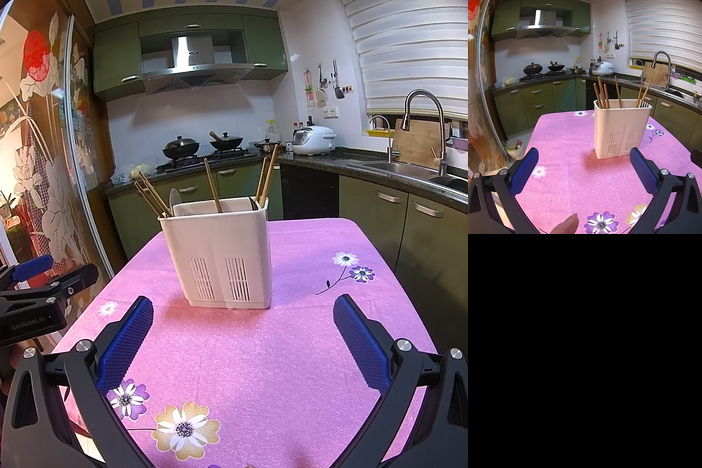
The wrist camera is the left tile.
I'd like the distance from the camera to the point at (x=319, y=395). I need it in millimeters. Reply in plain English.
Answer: From where the picture was taken, the point at (x=319, y=395) is about 177 millimeters away.
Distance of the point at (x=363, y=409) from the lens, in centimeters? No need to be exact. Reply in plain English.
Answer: The point at (x=363, y=409) sits 14 centimeters from the camera.
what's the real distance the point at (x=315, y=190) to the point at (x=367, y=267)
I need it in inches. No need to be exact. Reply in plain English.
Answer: The segment joining the point at (x=315, y=190) and the point at (x=367, y=267) has a length of 36 inches.
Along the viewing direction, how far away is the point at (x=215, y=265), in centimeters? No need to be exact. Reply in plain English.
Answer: From the lens, the point at (x=215, y=265) is about 30 centimeters away.
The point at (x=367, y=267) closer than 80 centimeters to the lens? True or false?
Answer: True
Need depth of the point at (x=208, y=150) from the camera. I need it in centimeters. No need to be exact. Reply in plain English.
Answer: The range from the camera to the point at (x=208, y=150) is 211 centimeters.
